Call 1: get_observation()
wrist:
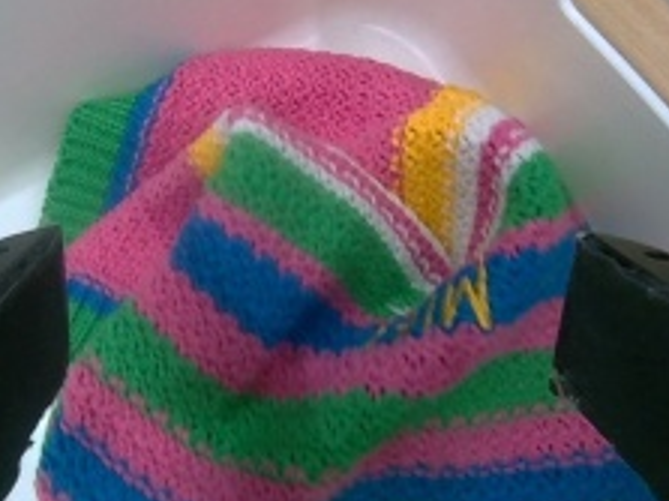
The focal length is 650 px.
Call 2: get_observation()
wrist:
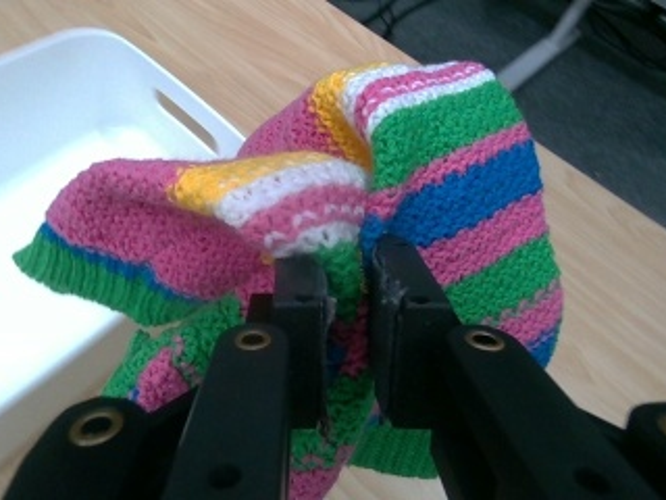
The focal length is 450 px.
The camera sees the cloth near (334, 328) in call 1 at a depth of 5.9 in.
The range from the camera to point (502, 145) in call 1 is 5.9 in.
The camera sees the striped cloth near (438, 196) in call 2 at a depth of 4.3 in.
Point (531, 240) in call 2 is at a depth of 4.9 in.
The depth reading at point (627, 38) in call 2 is 64.2 in.
